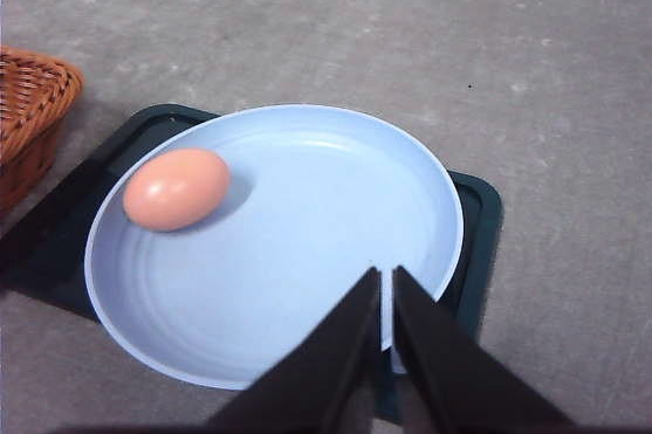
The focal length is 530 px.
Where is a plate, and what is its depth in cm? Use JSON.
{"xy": [336, 194], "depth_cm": 33.3}
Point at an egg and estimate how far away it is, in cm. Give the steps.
Location: (180, 185)
Endpoints: (159, 155), (193, 222)
Span in the image = sqrt((193 - 159)^2 + (222 - 155)^2) = 75 px
Real span ≈ 4.2 cm
Depth = focal length * real span / span in the image = 530 * 4.2 / 75 = 29.7 cm
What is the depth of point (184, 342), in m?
0.256
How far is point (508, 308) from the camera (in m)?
0.290
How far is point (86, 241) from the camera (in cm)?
30.8
